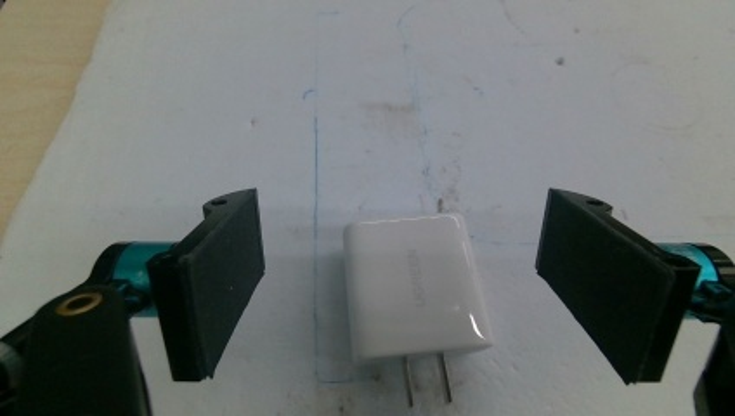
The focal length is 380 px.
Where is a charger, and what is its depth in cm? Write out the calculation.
Location: (415, 292)
Opposite edges: (348, 316), (485, 303)
Size in pixels = √((485 − 348)² + (316 − 303)²) = 138 px
Physical size ≈ 4.6 cm
Depth = focal length × physical size / size in pixels = 380 × 4.6 / 138 = 12.7 cm
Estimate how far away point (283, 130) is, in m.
0.193
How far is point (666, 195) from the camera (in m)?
0.180
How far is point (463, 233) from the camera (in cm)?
13.9
